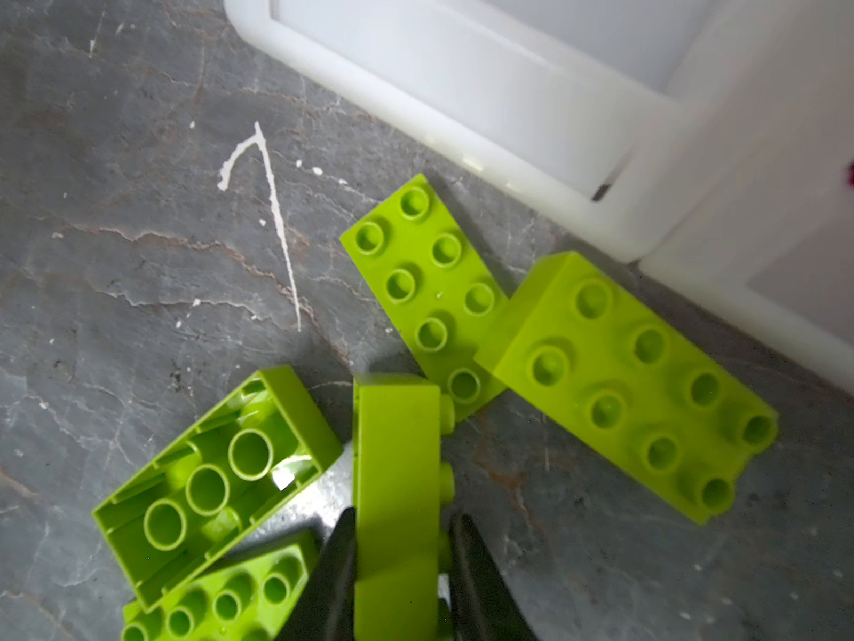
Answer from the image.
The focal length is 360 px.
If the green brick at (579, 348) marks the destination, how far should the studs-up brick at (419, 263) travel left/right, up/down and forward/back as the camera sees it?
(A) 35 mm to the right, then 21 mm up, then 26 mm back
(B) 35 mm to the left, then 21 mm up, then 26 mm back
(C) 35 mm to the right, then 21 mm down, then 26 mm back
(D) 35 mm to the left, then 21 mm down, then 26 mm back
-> (C)
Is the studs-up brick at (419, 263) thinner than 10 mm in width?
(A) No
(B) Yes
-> (A)
